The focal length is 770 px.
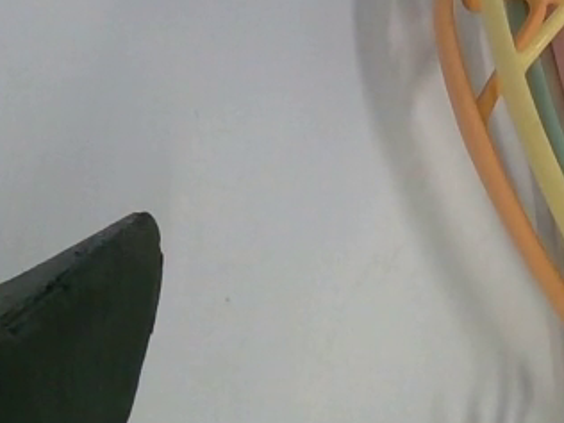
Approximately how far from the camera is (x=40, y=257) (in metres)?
0.275

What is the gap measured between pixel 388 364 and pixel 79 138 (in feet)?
0.442

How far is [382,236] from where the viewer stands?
0.273 m

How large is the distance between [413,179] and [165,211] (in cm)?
8.9

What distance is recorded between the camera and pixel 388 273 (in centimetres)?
26.9

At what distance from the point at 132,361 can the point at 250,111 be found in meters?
0.158

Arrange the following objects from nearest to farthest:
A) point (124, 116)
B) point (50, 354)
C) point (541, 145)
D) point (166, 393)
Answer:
point (50, 354)
point (541, 145)
point (166, 393)
point (124, 116)

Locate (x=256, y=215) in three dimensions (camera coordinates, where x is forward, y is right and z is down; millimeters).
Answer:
(276, -8, 1)

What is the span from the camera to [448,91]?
262mm

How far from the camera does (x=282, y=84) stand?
28.6 cm

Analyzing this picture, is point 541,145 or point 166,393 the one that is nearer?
point 541,145

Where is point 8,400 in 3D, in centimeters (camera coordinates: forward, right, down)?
(9.8, -3.2, 2.2)

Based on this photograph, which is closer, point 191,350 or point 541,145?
point 541,145

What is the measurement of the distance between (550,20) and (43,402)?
0.211 meters

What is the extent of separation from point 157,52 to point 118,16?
2.1 cm

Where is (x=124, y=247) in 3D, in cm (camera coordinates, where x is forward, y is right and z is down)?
(13.4, -2.6, 0.6)

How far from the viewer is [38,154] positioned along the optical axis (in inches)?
11.16

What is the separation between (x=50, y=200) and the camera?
0.917ft

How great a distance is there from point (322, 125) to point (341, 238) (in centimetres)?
4.2

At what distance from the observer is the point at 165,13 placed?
0.964ft

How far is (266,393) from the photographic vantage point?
26.2cm

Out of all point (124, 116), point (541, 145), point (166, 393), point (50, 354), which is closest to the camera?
point (50, 354)

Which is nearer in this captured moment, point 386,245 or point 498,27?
point 498,27
